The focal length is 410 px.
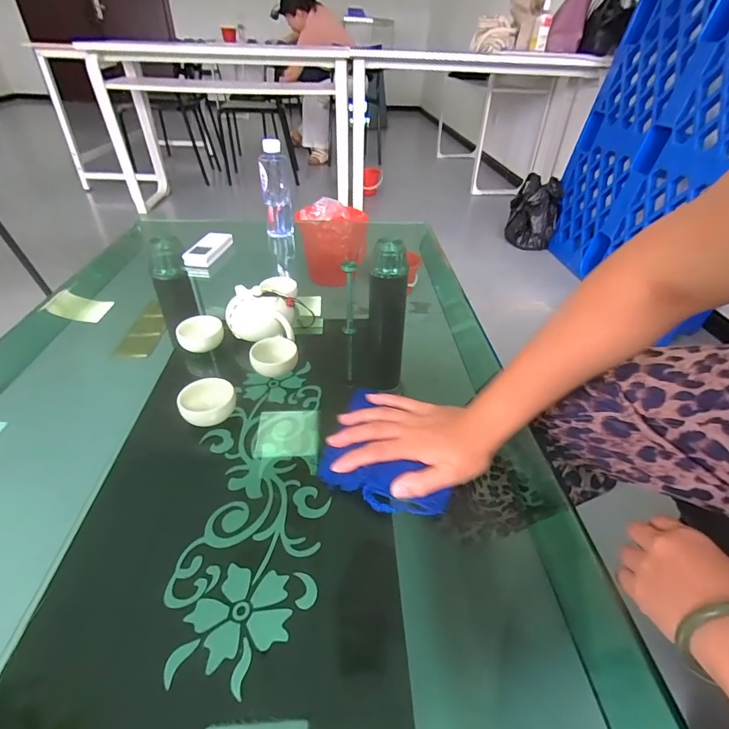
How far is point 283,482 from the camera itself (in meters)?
0.574

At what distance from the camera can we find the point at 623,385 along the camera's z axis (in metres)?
0.430

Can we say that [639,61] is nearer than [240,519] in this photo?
No

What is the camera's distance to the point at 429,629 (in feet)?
2.183

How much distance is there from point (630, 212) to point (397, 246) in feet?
4.089

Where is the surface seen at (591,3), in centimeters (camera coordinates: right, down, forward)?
(114.7, -182.5, 204.9)

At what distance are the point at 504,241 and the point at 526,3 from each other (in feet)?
4.053

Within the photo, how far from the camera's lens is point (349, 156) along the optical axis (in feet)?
8.469

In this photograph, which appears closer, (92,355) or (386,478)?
(386,478)

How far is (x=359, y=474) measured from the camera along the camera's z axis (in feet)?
1.230

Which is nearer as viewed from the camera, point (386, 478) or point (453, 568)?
point (386, 478)

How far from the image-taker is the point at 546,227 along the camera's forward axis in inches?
81.09

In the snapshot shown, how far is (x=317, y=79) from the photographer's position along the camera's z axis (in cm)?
232.7

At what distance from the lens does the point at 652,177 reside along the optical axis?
4.874 ft

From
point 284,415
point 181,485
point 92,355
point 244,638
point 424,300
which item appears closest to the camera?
point 244,638

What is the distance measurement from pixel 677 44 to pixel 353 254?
57.38 inches

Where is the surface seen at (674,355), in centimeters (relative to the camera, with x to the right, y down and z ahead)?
(32.8, -0.9, 42.9)

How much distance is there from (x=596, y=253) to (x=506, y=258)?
0.367m

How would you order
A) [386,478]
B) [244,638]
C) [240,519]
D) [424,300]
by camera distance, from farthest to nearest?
[424,300], [240,519], [244,638], [386,478]

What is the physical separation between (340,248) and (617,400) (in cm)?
123.3

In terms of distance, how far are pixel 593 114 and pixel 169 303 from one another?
2.037 meters

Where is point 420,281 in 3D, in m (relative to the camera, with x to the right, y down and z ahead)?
(0.221, -0.332, 1.612)

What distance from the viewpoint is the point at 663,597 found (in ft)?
0.912
